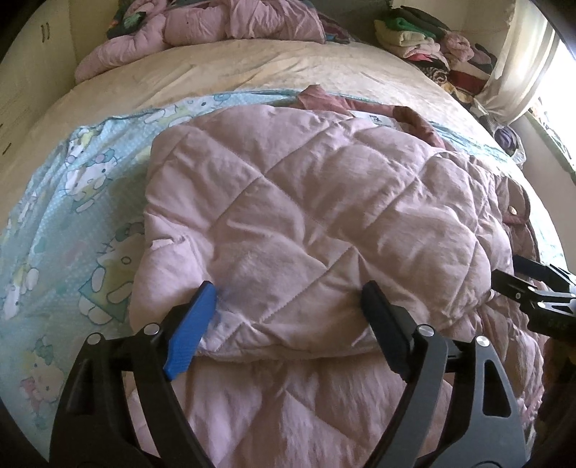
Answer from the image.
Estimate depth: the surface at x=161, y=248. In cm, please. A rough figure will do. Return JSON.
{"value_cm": 11}
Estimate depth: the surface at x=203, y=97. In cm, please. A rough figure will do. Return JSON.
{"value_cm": 30}
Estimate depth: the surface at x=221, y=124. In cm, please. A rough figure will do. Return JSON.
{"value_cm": 15}
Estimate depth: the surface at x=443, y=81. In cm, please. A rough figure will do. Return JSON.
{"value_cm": 97}
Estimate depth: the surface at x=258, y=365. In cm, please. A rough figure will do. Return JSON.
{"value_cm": 11}
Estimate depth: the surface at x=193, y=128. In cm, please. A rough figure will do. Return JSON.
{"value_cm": 15}
